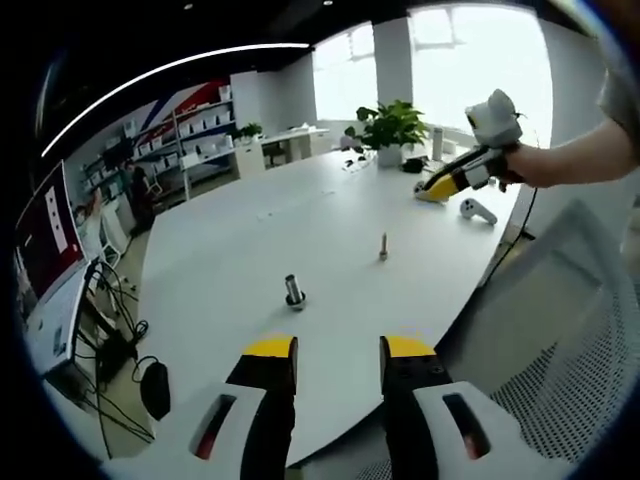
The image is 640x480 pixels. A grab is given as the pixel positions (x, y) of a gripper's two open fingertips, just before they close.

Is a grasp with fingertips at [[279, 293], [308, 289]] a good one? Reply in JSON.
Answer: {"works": true}

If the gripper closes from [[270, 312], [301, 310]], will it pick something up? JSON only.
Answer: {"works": false, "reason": "misses"}

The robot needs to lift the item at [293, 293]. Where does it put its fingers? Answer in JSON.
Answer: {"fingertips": [[282, 294], [305, 288]]}

